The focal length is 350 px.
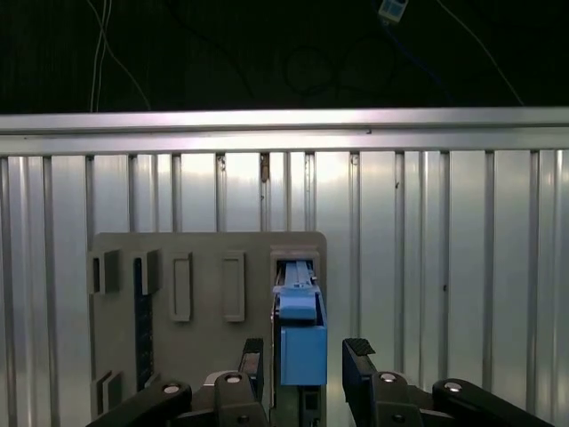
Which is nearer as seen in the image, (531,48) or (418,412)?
(418,412)

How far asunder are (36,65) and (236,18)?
69.0 centimetres

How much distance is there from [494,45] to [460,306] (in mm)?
1143

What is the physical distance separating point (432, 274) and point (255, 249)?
0.527 ft

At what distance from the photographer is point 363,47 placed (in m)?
1.125

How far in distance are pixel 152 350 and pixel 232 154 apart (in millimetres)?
189

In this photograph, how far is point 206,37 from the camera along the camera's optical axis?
3.756 feet

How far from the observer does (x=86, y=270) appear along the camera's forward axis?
0.292 m

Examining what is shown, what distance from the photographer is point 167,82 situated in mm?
1153

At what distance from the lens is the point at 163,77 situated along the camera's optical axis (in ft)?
3.784

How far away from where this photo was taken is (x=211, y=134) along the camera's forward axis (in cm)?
31.7

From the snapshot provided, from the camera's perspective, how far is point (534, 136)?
309 millimetres

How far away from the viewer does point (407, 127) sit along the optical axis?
0.313m

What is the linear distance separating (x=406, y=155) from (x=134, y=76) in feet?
3.650

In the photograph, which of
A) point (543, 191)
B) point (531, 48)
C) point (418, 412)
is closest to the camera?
point (418, 412)

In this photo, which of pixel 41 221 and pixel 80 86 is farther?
pixel 80 86

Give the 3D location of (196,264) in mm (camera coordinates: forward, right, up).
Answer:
(311, -76, -41)

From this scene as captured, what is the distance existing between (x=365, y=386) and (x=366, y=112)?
25.0cm

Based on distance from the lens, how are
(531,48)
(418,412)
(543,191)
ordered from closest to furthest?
(418,412), (543,191), (531,48)

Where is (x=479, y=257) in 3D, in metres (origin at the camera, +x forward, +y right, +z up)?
(0.316, 0.178, -0.036)

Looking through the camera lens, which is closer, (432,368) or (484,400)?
(484,400)

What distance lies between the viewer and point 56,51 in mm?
1162

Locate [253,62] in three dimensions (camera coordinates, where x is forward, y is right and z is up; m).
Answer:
(1.140, -0.093, 0.502)
